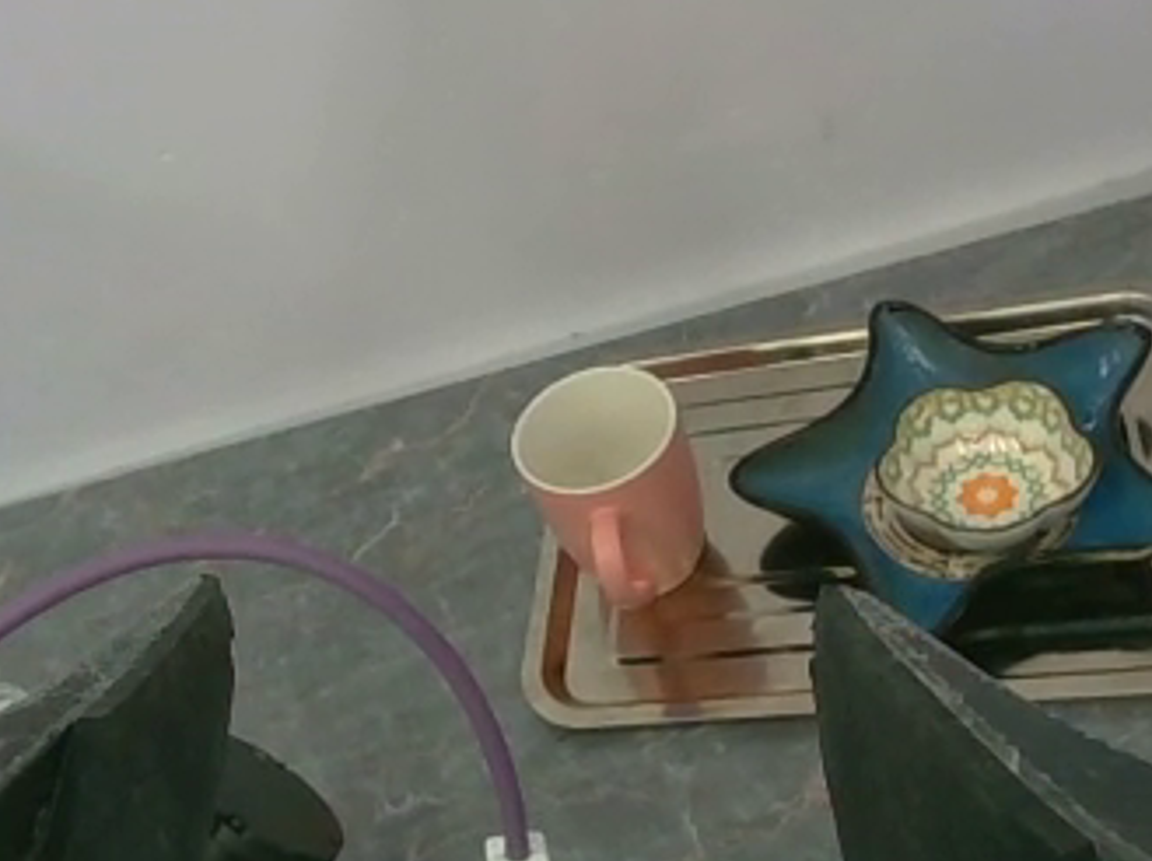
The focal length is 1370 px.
[request] Which way along the image's horizontal axis does the patterned bowl at (989,467) need to go to meet the pink mug? Reply with left or right.
[reply] left
[request] In comparison with the blue star-shaped dish at (810,477), is the patterned bowl at (989,467) positioned left or right in the photo?
[reply] right
[request] Is the pink mug narrower than a width of 50 mm?
[reply] no
[request] Hey, quick question: would the patterned bowl at (989,467) be narrow enough for the gripper if the fingers open to 60 mm?
[reply] no
